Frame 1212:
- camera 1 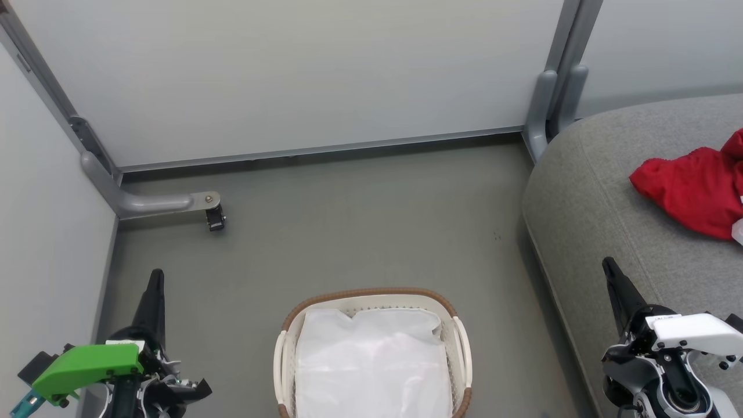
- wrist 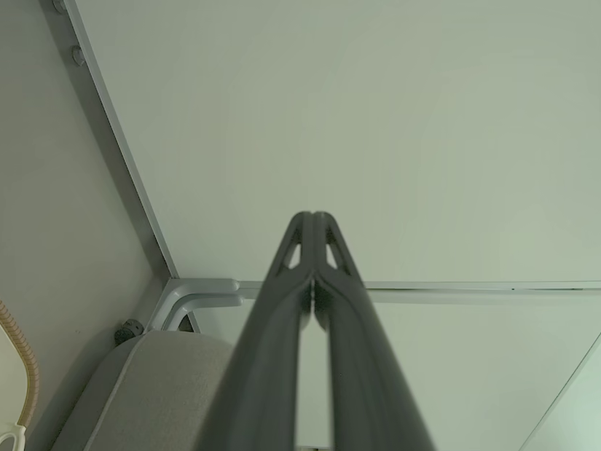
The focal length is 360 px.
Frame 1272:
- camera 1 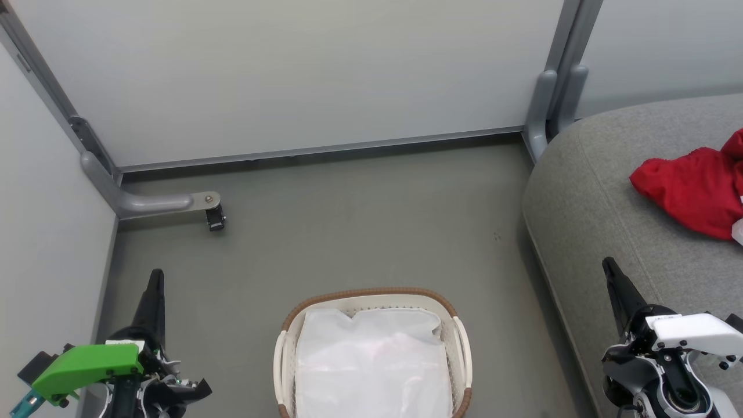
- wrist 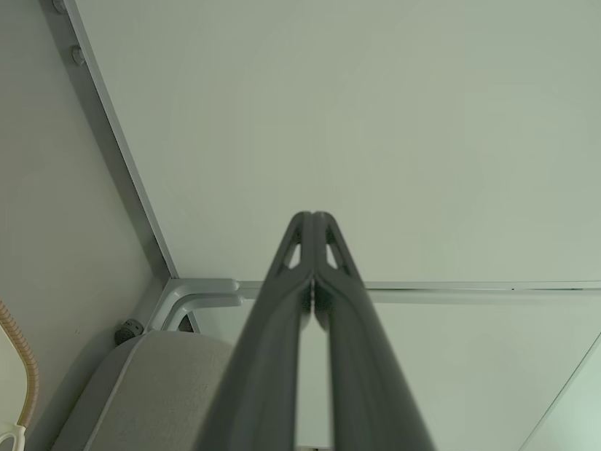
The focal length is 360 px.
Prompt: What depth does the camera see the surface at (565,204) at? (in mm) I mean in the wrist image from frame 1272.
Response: 669 mm

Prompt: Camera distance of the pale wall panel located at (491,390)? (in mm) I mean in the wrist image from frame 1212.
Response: 1089 mm

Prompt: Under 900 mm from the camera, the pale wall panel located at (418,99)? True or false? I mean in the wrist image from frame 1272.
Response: true

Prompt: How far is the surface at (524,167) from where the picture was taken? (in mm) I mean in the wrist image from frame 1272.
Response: 633 mm

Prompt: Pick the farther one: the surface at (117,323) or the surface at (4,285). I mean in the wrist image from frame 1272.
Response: the surface at (117,323)

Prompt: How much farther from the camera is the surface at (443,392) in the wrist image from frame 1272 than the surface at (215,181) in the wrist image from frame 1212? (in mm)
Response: 387 mm

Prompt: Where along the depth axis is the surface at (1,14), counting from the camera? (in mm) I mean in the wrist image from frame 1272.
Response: 493 mm

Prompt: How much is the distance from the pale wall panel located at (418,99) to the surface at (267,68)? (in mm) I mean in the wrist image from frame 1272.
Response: 258 mm

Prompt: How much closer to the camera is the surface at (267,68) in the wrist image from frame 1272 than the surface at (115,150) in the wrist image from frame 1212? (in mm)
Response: 195 mm

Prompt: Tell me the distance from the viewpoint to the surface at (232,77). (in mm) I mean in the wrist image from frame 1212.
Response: 596 mm

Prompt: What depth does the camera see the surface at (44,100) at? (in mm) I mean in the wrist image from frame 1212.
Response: 584 mm

